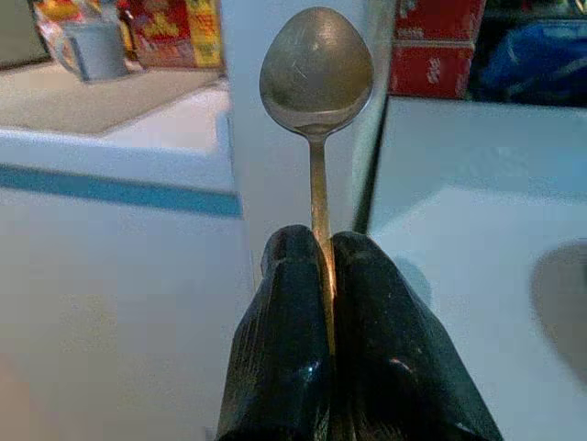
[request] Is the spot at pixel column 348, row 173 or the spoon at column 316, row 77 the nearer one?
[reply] The spoon at column 316, row 77
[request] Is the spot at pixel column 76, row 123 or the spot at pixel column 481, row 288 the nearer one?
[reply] The spot at pixel column 481, row 288
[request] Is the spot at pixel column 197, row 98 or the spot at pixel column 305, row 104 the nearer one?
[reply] The spot at pixel column 305, row 104
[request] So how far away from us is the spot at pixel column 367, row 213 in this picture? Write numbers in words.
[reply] Fifteen inches
